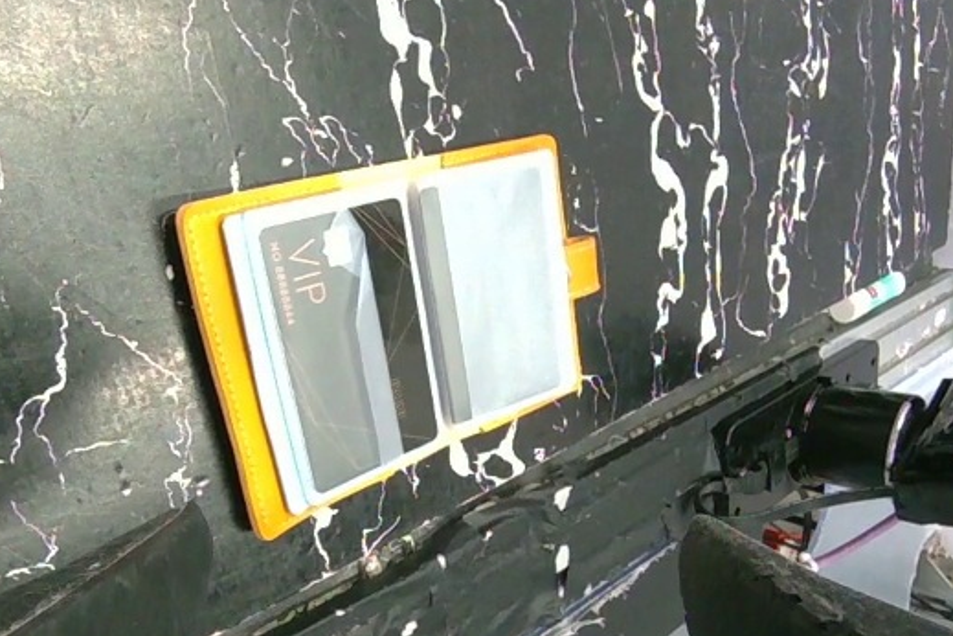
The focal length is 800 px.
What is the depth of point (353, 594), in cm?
29.1
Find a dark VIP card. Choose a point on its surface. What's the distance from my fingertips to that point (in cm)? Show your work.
Where the fingertips would meet: pixel (437, 523), depth ≈ 14.9 cm
Dark VIP card: pixel (381, 217), depth ≈ 25.4 cm
Forward = object depth − fingertip depth = 25.4 − 14.9 = 10.5 cm
Right of the fingertips ≈ -2.0 cm
Down from the fingertips ≈ -8.5 cm
Straight-line distance = √(forward² + right² + down²) = √(10.5² + (-2.0)² + (-8.5)²) = 13.7 cm
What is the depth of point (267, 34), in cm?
22.9
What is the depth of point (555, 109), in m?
0.312
